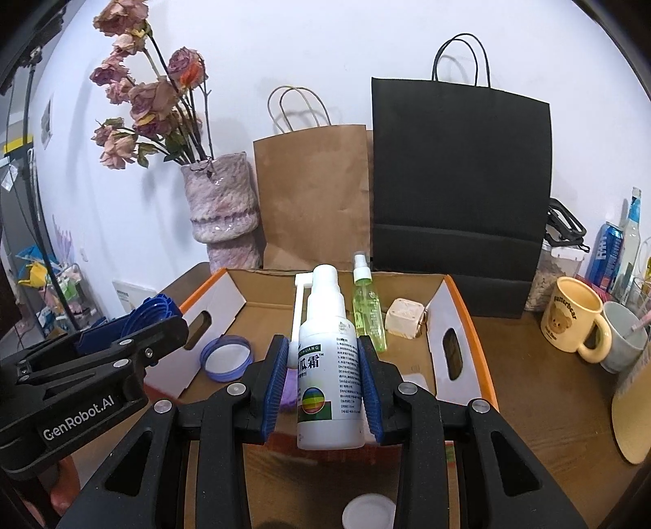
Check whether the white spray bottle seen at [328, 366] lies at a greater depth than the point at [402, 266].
no

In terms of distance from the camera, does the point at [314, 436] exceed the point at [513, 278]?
no

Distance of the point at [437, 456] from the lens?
44 millimetres

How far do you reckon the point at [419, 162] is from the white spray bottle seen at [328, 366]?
269 millimetres

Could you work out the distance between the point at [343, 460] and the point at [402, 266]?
252 millimetres

